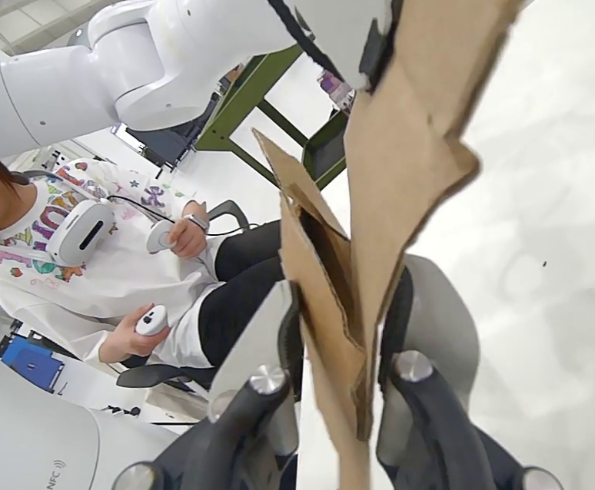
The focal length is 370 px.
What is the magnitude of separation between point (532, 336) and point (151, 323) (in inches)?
30.29

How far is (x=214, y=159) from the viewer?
13.185 feet

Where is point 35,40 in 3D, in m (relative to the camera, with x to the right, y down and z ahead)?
(-3.254, -2.548, 5.033)

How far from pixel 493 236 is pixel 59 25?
21.410 ft

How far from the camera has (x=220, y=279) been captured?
3.124 ft

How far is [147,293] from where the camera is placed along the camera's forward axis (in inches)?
34.49

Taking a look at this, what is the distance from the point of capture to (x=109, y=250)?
885 mm

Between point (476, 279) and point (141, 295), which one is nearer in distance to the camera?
point (476, 279)

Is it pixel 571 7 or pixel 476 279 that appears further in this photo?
pixel 571 7

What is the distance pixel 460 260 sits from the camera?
0.344 m

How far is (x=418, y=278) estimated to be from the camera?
99 millimetres

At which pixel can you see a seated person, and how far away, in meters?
(94, 256), 0.871 meters

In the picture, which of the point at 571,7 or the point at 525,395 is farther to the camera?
the point at 571,7

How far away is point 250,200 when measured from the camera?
2838mm

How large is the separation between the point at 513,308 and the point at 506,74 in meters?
0.310

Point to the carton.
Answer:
[341,353]

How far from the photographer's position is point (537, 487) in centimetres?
5.6

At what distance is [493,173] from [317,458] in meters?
0.356

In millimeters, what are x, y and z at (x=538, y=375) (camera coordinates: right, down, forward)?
(170, 92, 230)
